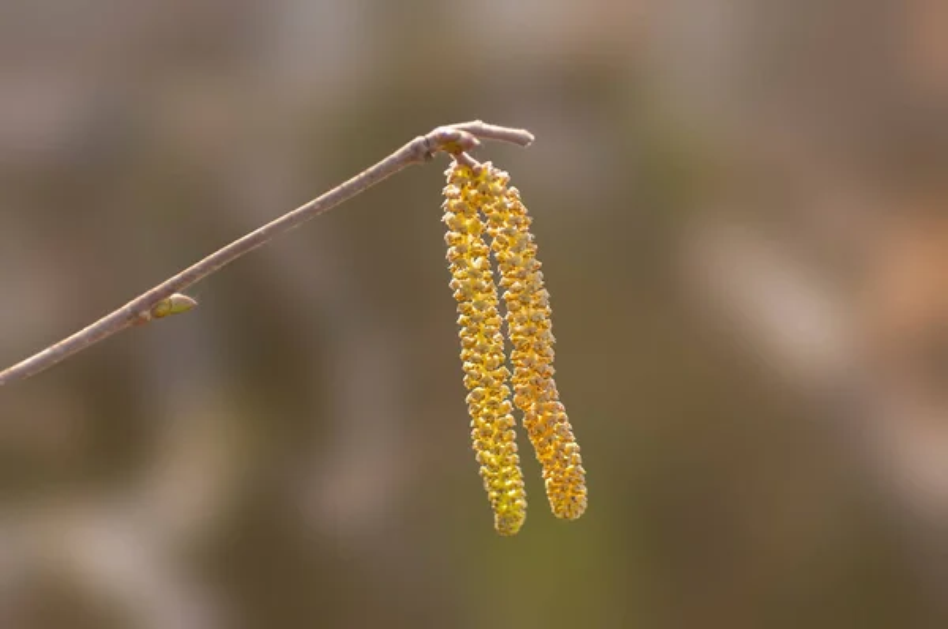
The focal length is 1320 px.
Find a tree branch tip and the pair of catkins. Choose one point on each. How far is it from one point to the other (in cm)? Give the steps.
Tree branch tip: at (496, 133), depth ~ 18.7 cm
Pair of catkins: at (485, 343), depth ~ 20.1 cm
Offset across the image ~ 3.0 cm
Depth offset = 20.1 - 18.7 = 1.4 cm
Straight-line distance = sqrt(offset across the image**2 + depth offset**2) = sqrt(3.0**2 + 1.4**2) = 3.3 cm
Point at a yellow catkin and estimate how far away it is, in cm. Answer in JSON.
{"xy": [482, 350], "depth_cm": 20.1}
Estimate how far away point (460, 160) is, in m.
0.19
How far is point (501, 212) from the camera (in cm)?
19.6
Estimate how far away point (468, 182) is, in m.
0.19
